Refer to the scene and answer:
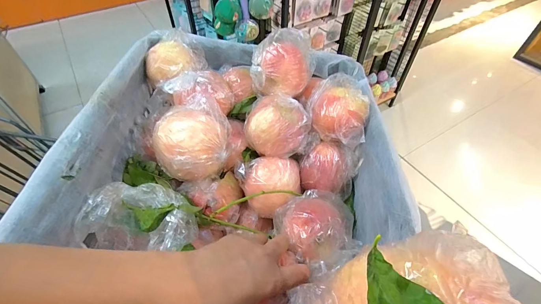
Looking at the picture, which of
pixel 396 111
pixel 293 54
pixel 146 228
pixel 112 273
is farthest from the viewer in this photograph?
pixel 396 111

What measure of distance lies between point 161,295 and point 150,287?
0.034ft

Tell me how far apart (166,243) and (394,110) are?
220.4cm

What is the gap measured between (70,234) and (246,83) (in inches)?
11.18

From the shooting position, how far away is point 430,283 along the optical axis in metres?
0.14

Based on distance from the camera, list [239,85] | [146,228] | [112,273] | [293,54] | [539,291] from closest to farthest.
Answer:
[112,273] < [146,228] < [293,54] < [239,85] < [539,291]

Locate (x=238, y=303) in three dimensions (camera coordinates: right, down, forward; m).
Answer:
(-0.027, 0.126, 0.229)

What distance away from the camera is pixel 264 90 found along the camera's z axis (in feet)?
1.30

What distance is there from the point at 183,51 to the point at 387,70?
1.95 metres

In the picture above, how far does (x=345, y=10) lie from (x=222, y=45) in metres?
1.10

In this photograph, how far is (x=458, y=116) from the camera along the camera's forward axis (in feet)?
6.99

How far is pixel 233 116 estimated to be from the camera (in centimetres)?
41.0

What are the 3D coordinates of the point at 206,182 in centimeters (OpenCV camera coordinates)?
(-8.1, 3.8, 34.3)

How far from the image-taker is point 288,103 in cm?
35.9

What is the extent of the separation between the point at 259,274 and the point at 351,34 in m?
1.56

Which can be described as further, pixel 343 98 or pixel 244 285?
pixel 343 98

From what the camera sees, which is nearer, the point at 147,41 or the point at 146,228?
the point at 146,228

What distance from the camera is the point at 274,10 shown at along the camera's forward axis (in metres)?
1.11

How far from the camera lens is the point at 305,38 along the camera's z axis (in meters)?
0.39

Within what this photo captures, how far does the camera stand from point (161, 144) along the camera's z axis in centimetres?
31.3

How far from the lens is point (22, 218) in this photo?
0.23 m

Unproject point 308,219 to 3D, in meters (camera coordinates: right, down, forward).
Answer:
(0.044, 0.079, 0.319)

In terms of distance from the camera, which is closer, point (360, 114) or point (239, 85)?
point (360, 114)
